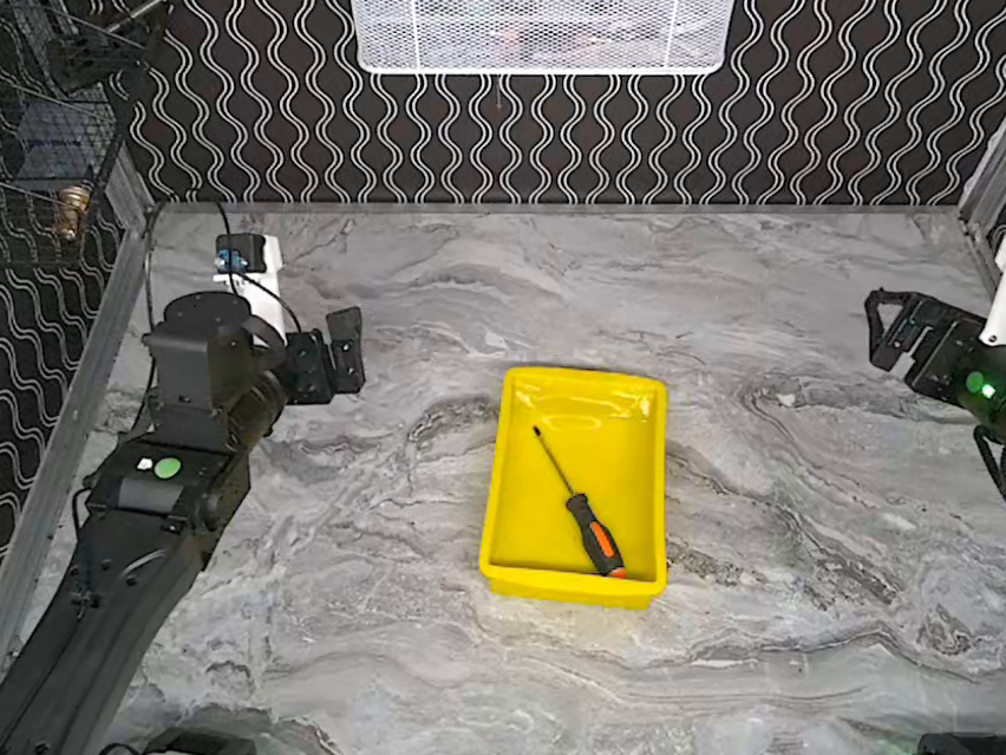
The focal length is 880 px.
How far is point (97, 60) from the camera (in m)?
0.933
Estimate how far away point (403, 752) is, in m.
0.804
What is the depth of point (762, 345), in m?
1.091
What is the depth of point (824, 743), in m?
0.808
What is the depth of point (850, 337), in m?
1.098
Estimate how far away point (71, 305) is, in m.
1.115
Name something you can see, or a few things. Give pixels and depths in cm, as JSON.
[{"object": "orange black handled screwdriver", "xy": [601, 542], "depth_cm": 89.5}, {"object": "black wire basket", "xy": [6, 155], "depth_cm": 95.4}, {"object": "yellow plastic bin", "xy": [608, 435], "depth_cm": 100.7}]
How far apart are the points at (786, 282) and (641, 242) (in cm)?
19.9
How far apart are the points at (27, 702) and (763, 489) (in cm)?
74.0
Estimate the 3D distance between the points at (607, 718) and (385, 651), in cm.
22.1
